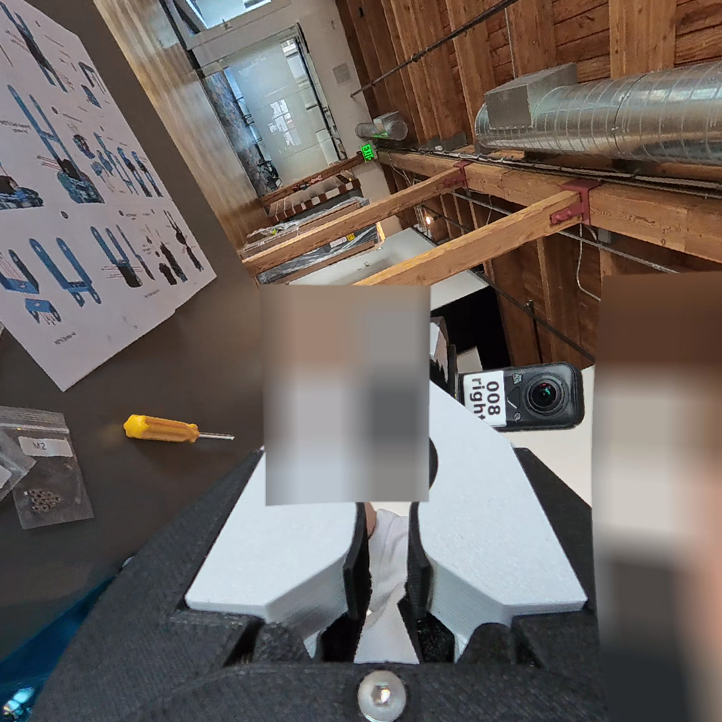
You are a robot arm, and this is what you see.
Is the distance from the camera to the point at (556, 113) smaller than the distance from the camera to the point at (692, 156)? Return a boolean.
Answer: False
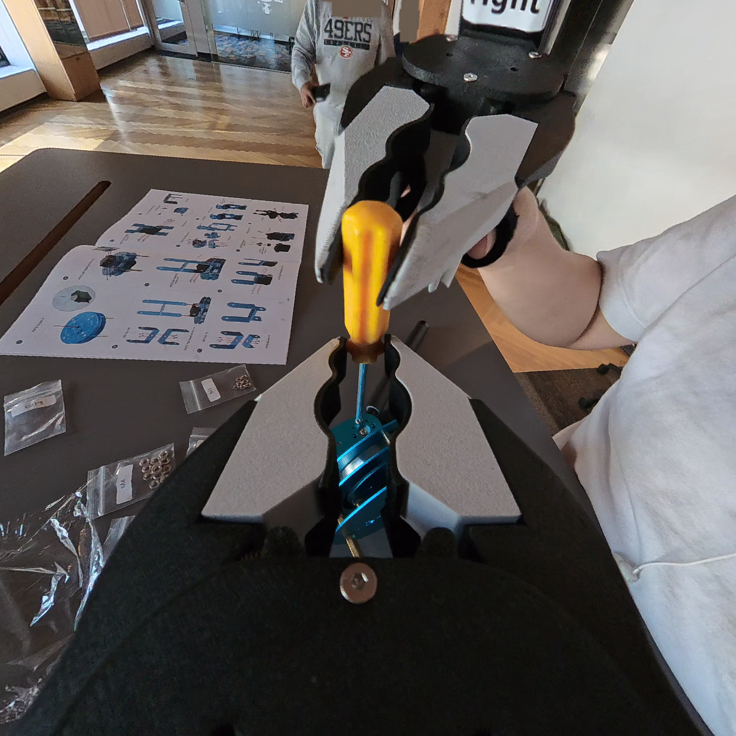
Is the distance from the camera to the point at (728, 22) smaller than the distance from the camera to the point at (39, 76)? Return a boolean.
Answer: True
